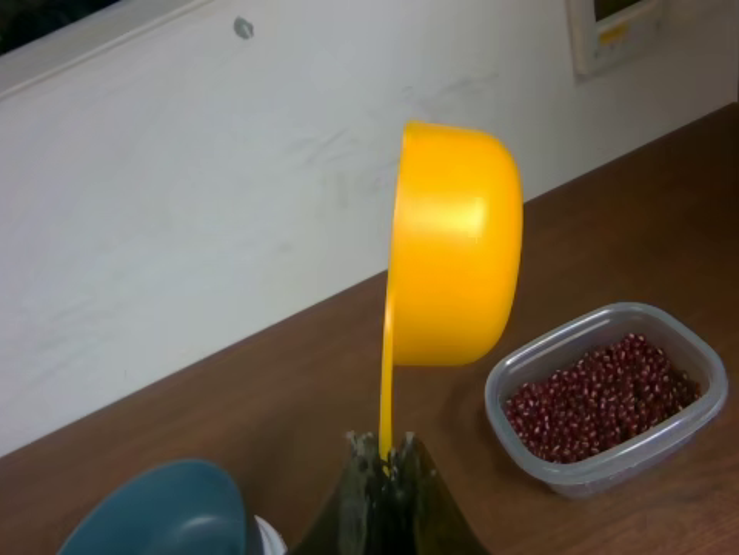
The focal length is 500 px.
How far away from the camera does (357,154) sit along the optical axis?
59.4 cm

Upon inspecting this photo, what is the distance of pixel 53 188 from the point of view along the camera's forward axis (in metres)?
0.535

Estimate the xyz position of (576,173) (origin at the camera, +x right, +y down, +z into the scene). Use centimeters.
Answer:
(29.0, -14.6, 68.4)

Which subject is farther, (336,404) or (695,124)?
(695,124)

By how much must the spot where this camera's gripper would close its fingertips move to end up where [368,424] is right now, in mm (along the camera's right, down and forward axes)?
(-5, 113, 410)

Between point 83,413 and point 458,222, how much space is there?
74.5 cm

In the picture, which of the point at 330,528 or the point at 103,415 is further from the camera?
the point at 103,415

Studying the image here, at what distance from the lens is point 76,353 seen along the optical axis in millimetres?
640

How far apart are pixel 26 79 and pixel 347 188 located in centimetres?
33.3

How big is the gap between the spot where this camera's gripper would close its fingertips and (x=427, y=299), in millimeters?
31

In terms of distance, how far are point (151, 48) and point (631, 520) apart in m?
0.580

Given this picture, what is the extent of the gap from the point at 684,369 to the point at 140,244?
55.9cm

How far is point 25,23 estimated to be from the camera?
0.538 m

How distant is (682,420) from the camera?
314mm

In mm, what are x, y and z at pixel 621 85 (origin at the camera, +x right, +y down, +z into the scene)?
(327, -249, 628)

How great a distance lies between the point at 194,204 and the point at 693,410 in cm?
51.7

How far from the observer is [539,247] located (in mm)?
607

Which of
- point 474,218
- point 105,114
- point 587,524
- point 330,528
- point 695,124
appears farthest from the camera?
point 695,124

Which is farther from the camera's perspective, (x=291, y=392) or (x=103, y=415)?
(x=103, y=415)

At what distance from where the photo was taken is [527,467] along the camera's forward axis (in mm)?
337

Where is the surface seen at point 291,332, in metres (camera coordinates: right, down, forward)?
(-0.101, 0.072, 0.664)

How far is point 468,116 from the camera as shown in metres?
0.601

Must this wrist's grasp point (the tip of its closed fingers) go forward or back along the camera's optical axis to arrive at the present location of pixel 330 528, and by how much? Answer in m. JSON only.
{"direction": "back", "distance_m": 0.034}

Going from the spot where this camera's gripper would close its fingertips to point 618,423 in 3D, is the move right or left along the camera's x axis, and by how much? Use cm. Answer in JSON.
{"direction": "right", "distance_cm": 17.9}

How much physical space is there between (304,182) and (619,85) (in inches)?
16.74

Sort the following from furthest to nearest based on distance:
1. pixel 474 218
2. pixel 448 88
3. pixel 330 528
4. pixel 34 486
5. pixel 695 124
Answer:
pixel 695 124 → pixel 34 486 → pixel 448 88 → pixel 474 218 → pixel 330 528

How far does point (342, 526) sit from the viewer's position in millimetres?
61
